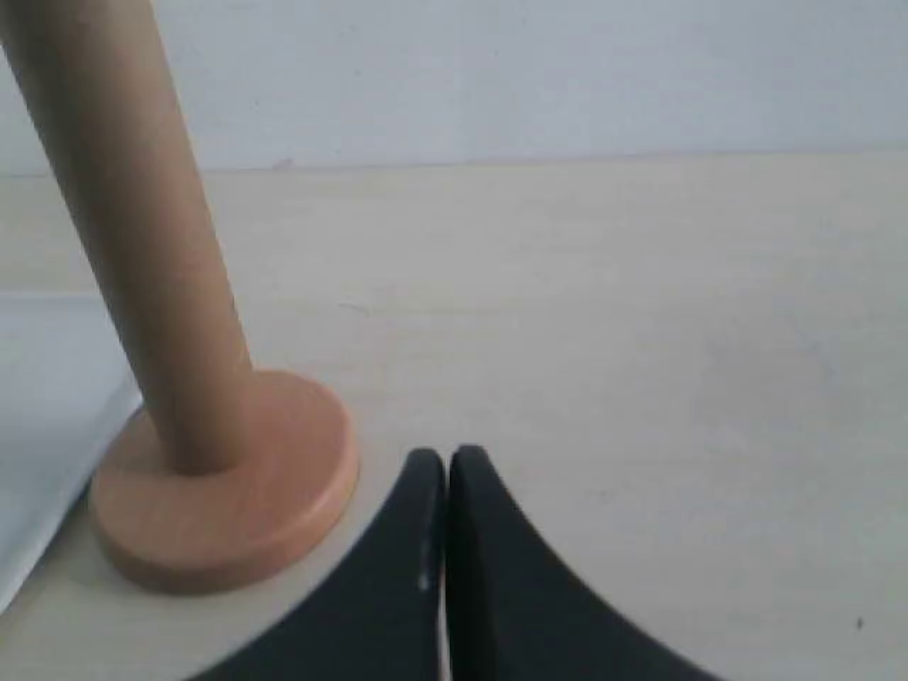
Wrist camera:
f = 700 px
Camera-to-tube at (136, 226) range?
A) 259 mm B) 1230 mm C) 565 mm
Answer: A
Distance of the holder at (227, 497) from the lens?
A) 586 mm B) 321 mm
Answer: B
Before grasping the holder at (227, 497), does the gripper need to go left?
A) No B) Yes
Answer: B
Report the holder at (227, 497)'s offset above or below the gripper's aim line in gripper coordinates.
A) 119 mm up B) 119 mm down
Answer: B
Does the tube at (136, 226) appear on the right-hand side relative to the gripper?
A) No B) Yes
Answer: A
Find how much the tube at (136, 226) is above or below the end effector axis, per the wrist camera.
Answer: 11 mm up
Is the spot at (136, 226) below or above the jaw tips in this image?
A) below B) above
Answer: B
